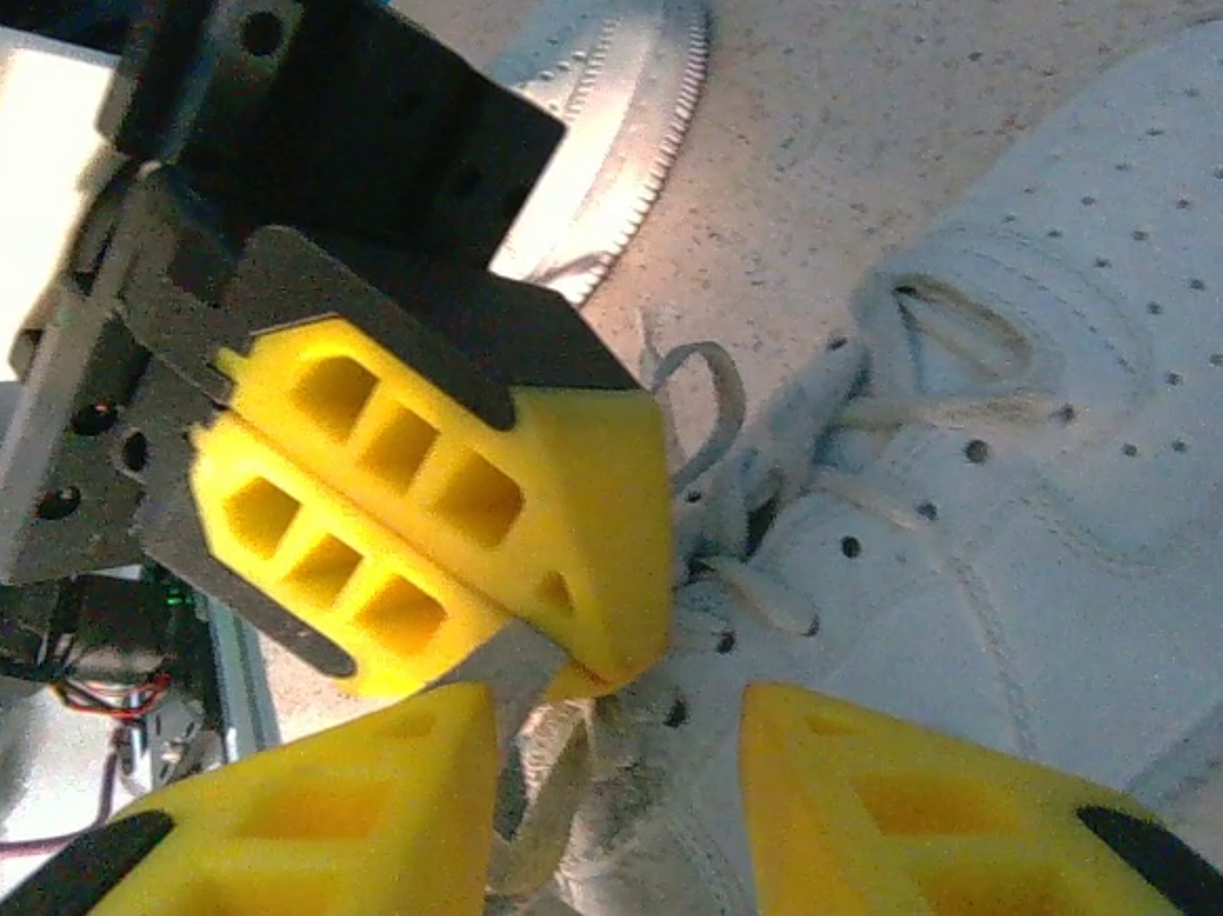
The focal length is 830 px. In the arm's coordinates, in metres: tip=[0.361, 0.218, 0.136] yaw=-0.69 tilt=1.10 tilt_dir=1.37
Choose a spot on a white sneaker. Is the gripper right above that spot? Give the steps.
White sneaker: pixel (1015, 556)
Spot straight below the gripper: (1015, 764)
Offset right in the picture ≈ 0.027 m
Offset up in the picture ≈ 0.027 m
Picture right, in the arm's axes = (cos(yaw), sin(yaw)) = (cos(-0.69), sin(-0.69)) = (0.771, -0.637)
Picture up, in the arm's axes = (-sin(yaw), cos(yaw)) = (0.637, 0.771)
Move = offset right × picture right + offset up × picture up = 0.027 × (0.771, -0.637) + 0.027 × (0.637, 0.771) = (0.038, 0.004) m
Goal = tip + move = (0.361, 0.218) + (0.038, 0.004) = (0.399, 0.222) m
Distance to move = √(0.038² + 0.004²) = 0.038 m
Lined up (within 0.02 m)? 0.038 ≥ 0.02, so no
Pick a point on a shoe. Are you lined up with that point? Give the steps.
Shoe: pixel (609, 53)
Spot straight below the gripper: (1015, 764)
Offset right in the picture ≈ -0.074 m
Offset up in the picture ≈ 0.236 m
Picture right, in the arm's axes = (cos(yaw), sin(yaw)) = (cos(-0.69), sin(-0.69)) = (0.771, -0.637)
Picture up, in the arm's axes = (-sin(yaw), cos(yaw)) = (0.637, 0.771)
Move = offset right × picture right + offset up × picture up = -0.074 × (0.771, -0.637) + 0.236 × (0.637, 0.771) = (0.093, 0.229) m
Goal = tip + move = (0.361, 0.218) + (0.093, 0.229) = (0.454, 0.447) m
Distance to move = √(0.093² + 0.229²) = 0.247 m
Lined up (within 0.02 m)? 0.247 ≥ 0.02, so no
